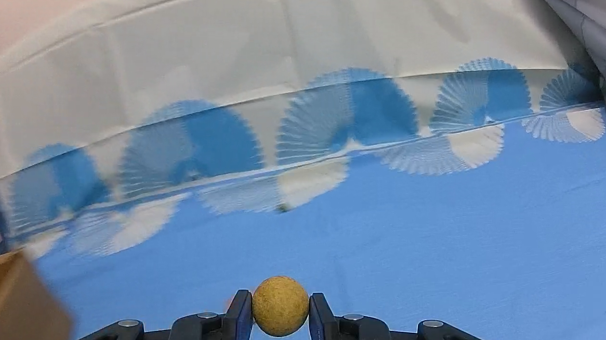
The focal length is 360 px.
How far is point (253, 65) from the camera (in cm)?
58.5
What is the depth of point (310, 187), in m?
0.57
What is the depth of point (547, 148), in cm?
49.7
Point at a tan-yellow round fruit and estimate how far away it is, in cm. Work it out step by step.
Pixel: (280, 300)
Opposite edges: (280, 276), (280, 336)
Apparent span = 336 - 276 = 60 px
Physical span ~ 2.2 cm
Distance = focal length * physical span / apparent span = 360 * 2.2 / 60 = 13.2 cm
